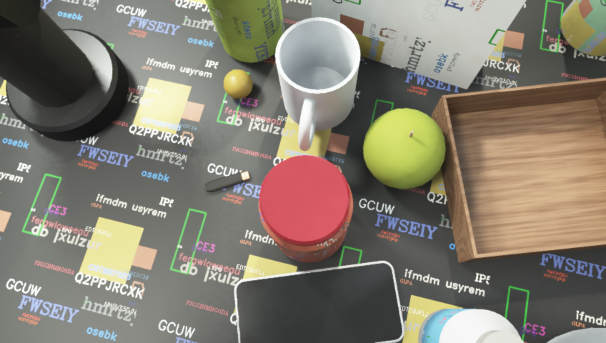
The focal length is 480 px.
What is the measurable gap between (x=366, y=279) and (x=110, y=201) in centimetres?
25.8

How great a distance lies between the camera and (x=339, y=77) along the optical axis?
0.49 meters

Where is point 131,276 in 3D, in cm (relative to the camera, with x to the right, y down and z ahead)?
(-16.0, 9.8, 44.5)

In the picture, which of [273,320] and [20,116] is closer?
[273,320]

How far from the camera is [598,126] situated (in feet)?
1.52

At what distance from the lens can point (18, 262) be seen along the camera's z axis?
45.3 centimetres

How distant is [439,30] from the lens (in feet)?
1.34

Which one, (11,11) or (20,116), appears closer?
(11,11)

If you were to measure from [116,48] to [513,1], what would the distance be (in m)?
0.39

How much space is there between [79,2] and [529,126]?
0.50 m

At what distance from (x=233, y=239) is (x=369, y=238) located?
0.421 feet

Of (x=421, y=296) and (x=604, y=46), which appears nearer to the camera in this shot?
(x=421, y=296)

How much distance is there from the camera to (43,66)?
0.40 meters

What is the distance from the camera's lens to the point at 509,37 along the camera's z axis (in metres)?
0.50

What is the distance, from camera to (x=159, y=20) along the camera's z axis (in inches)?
20.45

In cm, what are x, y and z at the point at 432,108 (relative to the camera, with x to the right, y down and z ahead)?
(13.1, -6.4, 47.9)

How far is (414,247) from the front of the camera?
44.2 centimetres

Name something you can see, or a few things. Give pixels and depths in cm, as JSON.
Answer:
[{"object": "phone", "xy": [321, 306], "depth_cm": 42.3}, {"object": "jar", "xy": [306, 207], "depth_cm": 33.4}, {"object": "ball", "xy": [238, 83], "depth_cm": 46.4}, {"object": "plug", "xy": [226, 181], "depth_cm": 46.0}]
